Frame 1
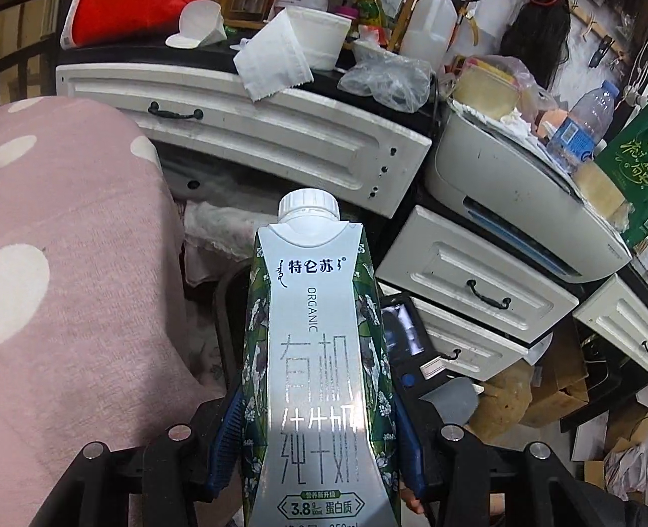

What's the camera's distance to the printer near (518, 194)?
About 366 millimetres from the camera.

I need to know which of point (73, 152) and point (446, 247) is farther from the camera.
I think point (446, 247).

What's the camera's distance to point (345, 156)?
Somewhere near 430 millimetres.

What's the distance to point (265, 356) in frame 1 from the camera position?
The depth is 90 millimetres.

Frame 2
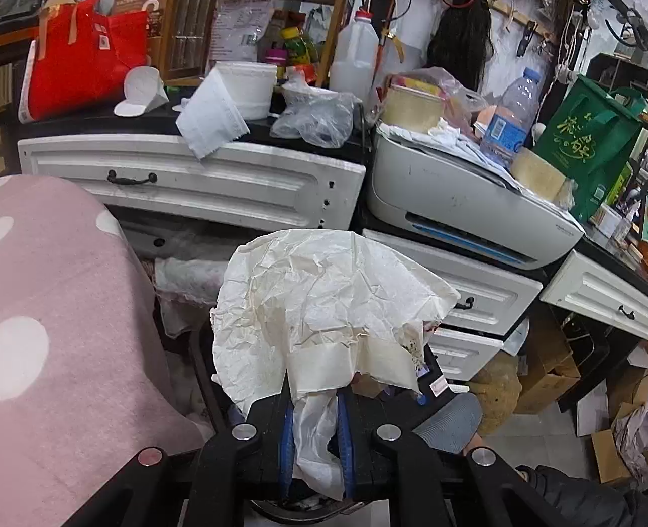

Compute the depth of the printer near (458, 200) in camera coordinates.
430 millimetres from the camera.

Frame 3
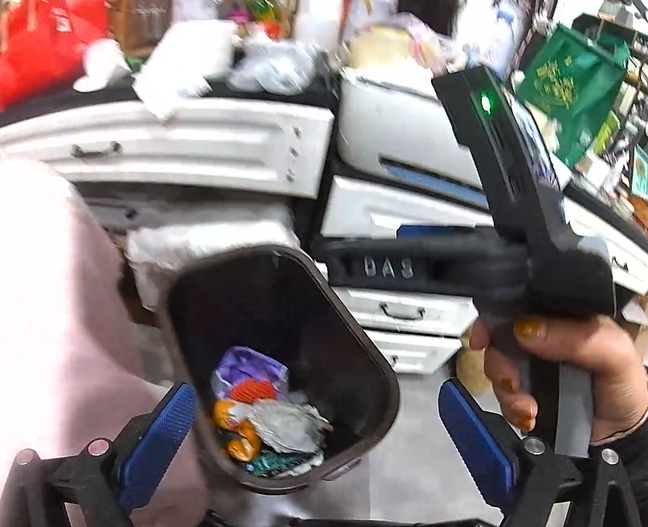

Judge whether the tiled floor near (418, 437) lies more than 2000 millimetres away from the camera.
no

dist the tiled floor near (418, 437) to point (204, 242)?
That's roughly 777 millimetres.

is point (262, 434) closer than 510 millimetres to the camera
yes

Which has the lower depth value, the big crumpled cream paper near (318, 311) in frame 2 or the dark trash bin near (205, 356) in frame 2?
The big crumpled cream paper is nearer the lens.

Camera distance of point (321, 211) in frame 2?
About 489 millimetres from the camera.

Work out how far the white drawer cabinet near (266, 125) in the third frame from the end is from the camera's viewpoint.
Around 420 millimetres.

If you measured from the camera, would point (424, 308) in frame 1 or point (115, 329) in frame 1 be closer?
Point (115, 329) in frame 1, by the look of it.

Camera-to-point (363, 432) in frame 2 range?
Roughly 76 millimetres.

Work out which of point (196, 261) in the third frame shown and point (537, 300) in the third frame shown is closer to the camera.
Point (537, 300) in the third frame shown, it seems.

